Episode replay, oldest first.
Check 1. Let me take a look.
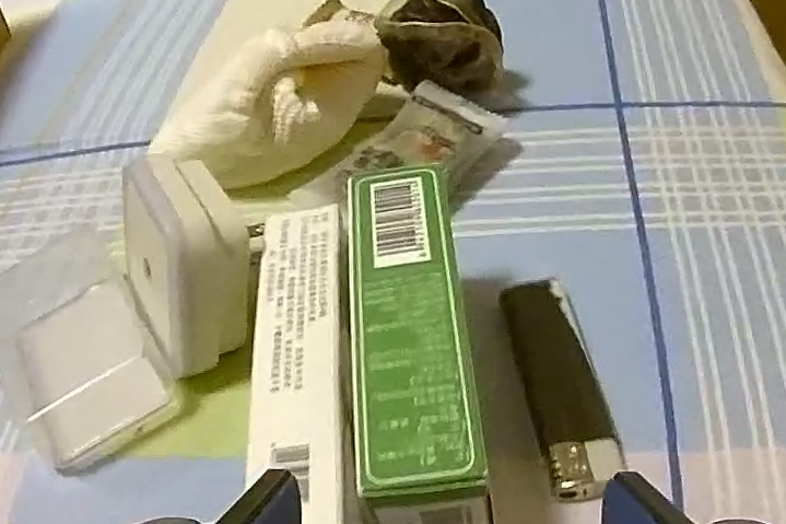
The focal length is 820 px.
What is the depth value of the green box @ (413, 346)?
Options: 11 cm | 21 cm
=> 21 cm
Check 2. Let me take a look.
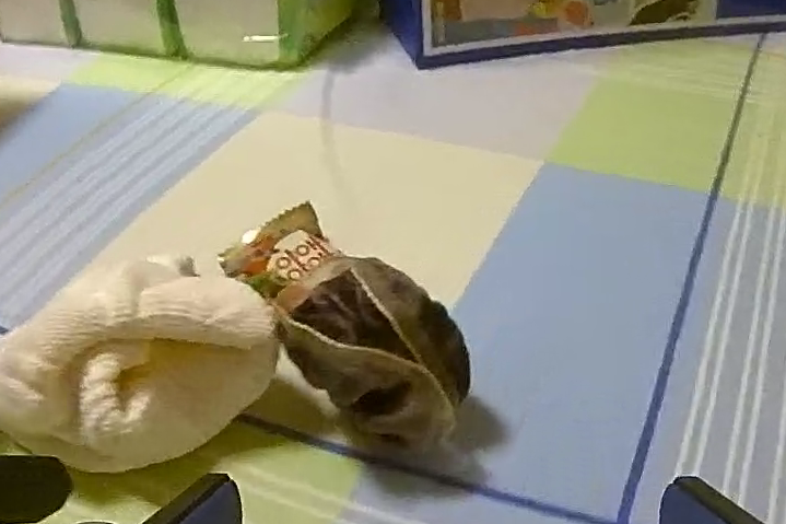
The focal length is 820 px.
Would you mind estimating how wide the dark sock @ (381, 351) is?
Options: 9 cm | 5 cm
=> 5 cm
